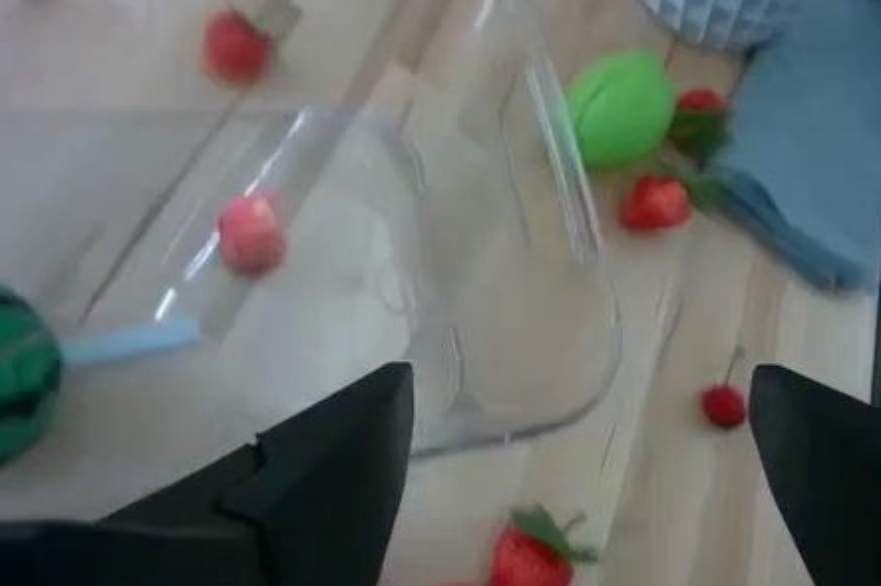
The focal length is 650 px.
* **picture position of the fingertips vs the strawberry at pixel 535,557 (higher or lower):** higher
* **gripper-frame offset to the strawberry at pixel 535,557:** 7 millimeters to the left; 122 millimeters down; 91 millimeters forward
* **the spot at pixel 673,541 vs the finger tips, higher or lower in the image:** lower
